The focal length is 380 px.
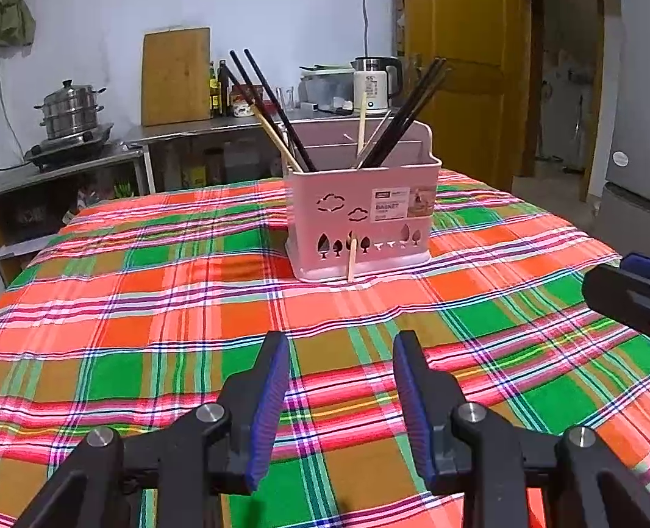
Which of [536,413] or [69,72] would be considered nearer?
[536,413]

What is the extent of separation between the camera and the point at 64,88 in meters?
1.078

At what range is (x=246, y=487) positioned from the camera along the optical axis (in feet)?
0.228

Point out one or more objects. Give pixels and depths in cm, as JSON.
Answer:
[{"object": "steamer pot", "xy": [70, 110], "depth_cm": 109.3}, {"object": "table", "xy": [153, 319], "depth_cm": 30.7}, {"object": "pink utensil basket", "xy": [360, 214], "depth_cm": 34.7}]

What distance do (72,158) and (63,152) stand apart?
0.141 ft

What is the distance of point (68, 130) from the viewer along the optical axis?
1.120 meters

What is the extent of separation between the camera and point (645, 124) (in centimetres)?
75.7

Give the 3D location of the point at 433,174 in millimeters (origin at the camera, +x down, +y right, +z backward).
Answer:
(-85, 104, -343)

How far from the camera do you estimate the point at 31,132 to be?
4.145ft

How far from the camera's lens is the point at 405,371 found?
0.327 feet

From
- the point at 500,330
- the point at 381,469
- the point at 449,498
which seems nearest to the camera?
the point at 449,498

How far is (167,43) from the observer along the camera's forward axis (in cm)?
136.4

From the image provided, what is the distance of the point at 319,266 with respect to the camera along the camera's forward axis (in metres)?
0.367

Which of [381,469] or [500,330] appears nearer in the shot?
[381,469]

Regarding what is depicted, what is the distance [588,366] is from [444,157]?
1727 mm

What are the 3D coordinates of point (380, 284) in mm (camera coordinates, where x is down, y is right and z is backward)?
(20, 53, -354)

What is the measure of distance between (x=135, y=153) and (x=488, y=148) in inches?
69.60

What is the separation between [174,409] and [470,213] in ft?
1.402
